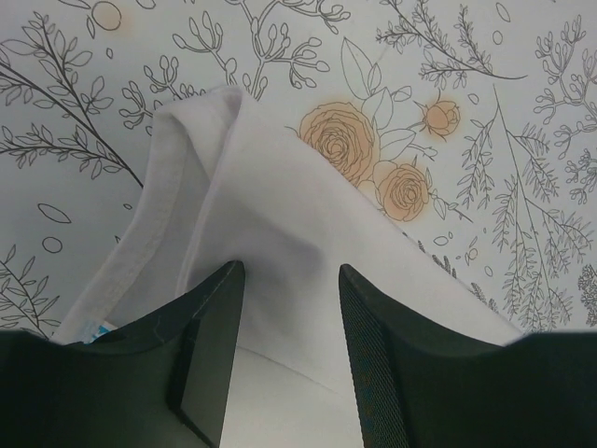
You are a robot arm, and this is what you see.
How far into the scene is the surface at (16, 176), counting from the camera? 122 mm.
camera to the surface at (150, 19) distance pls 126 mm.
I want to know how far the surface at (411, 31) is from the camera. 158 mm.
what is distance between the surface at (230, 387) and the surface at (150, 19) 150 mm.
